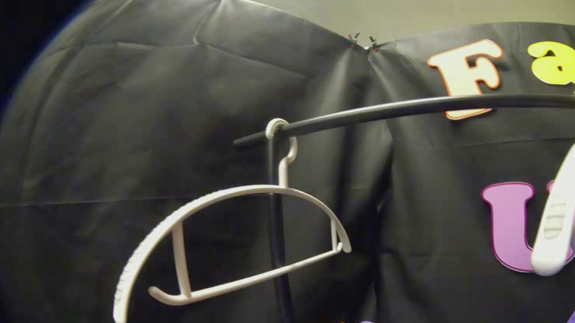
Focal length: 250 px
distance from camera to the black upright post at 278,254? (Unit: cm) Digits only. 25.3
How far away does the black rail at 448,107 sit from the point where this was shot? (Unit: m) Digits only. 0.198
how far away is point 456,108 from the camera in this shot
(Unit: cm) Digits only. 19.5
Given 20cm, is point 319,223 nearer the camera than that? no
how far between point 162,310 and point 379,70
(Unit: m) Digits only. 1.131
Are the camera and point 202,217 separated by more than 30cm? yes
